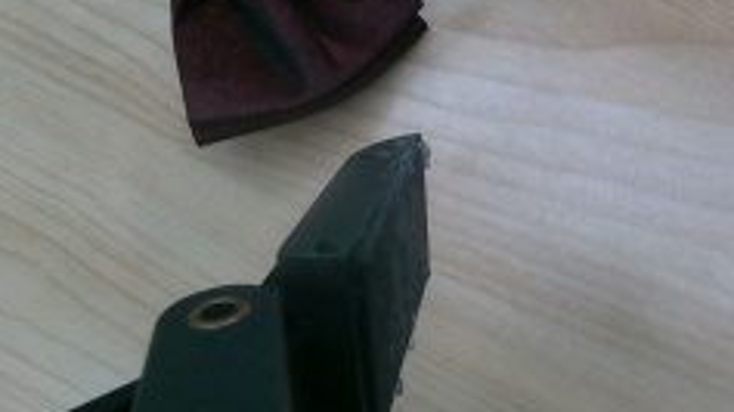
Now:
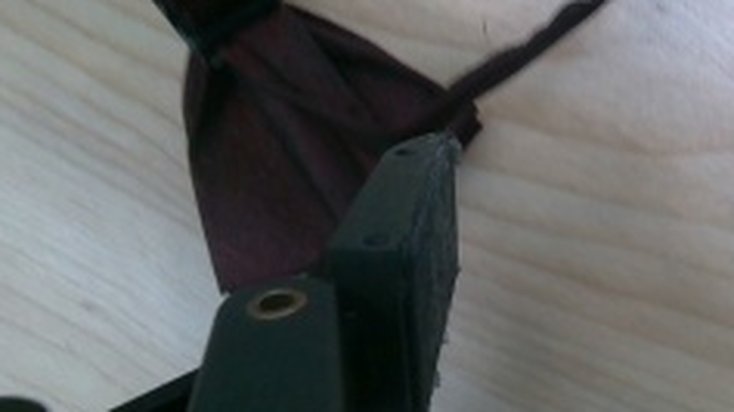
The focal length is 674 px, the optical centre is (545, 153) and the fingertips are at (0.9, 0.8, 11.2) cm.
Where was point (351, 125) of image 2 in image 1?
[314, 13]
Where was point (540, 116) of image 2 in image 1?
[477, 23]
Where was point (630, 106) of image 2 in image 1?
[552, 13]
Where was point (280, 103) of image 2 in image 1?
out of view
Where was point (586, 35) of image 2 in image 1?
out of view
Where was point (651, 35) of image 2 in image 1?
out of view
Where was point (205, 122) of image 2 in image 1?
[189, 9]
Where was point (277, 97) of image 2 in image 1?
out of view
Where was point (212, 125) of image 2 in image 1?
[195, 6]
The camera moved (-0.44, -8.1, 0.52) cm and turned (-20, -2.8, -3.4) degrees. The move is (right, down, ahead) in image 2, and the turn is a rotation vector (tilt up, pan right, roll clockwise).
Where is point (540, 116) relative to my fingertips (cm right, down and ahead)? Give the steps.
Same point in image 1: (477, 23)
Lens distortion: small
With the camera's turn undone = (477, 23) rotated by (20, 2.8, 3.4) degrees = (520, -253)
Parallax in y = -253 − 116 = -369 px
Pixels from centre = -253 − 153 = -406 px
Depth = (focal length × move down − pixels from centre × move ahead) / parallax = (674 × (-8.1) − (-406) × 0.52) / (-369) = (-5459.4 − (-211.12)) / (-369) = -5248.28 / (-369) = 14.2 cm
Right of the camera = (x − centre x) × depth / focal length = (540 − 545) × 14.2 / 674 = -0.1 cm
Down from the camera = (y − centre y) × depth / focal length = (116 − 153) × 14.2 / 674 = -0.8 cm
From the fingertips = (right, down, depth) − fingertips = (-0.1, -0.8, 14.2) − (0.9, 0.8, 11.2) = (-1.0, -1.6, 3.0) cm
Between the fingers? no
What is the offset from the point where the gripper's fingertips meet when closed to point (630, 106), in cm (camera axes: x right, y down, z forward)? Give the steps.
Same point in image 1: (552, 13)
Lens distortion: small
With the camera's turn undone = (552, 13) rotated by (20, 2.8, 3.4) degrees = (606, -262)
Parallax in y = -262 − 106 = -368 px
Pixels from centre = -262 − 153 = -415 px
Depth = (focal length × move down − pixels from centre × move ahead) / parallax = (674 × (-8.1) − (-415) × 0.52) / (-368) = (-5459.4 − (-215.8)) / (-368) = -5243.6 / (-368) = 14.2 cm
Right of the camera = (x − centre x) × depth / focal length = (630 − 545) × 14.2 / 674 = 1.8 cm
Down from the camera = (y − centre y) × depth / focal length = (106 − 153) × 14.2 / 674 = -1.0 cm
From the fingertips = (right, down, depth) − fingertips = (1.8, -1.0, 14.2) − (0.9, 0.8, 11.2) = (0.9, -1.8, 3.0) cm
Between the fingers? no
